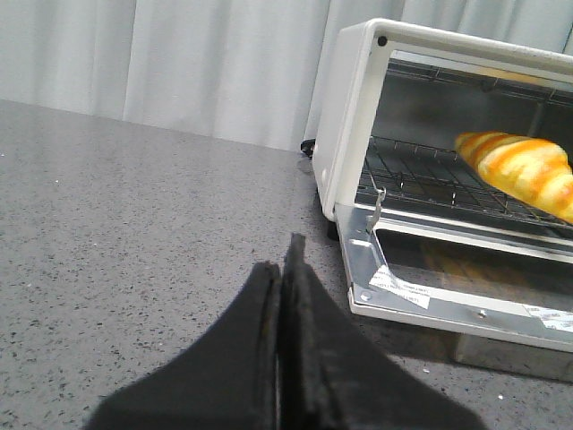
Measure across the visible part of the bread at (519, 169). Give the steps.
Physical span ≈ 5.8 cm
Edge pixels: (508, 194), (533, 138)
Apparent span = sqrt((533 - 508)^2 + (194 - 138)^2) = 61 px
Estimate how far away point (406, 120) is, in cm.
60.9
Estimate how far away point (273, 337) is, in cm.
9.4
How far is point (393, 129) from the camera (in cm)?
61.3
